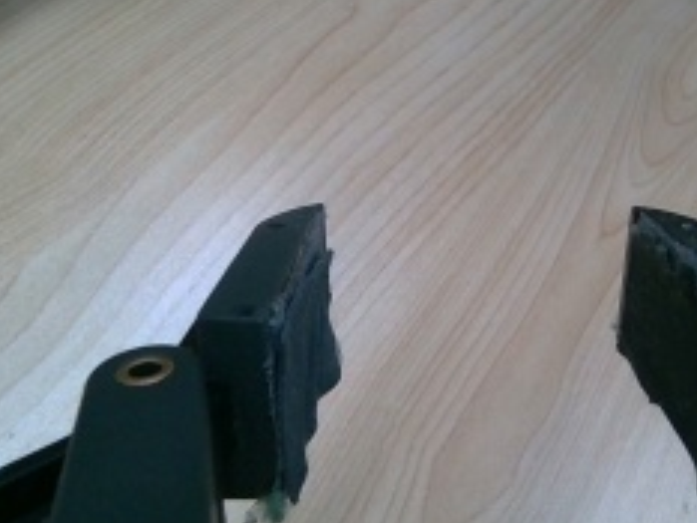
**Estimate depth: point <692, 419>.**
8.2cm

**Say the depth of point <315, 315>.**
9.0cm

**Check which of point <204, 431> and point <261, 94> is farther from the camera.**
Point <261, 94>

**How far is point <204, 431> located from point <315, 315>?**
3.0cm

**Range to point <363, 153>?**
22.2cm

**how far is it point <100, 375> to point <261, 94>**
16.9cm

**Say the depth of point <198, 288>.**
18.9cm

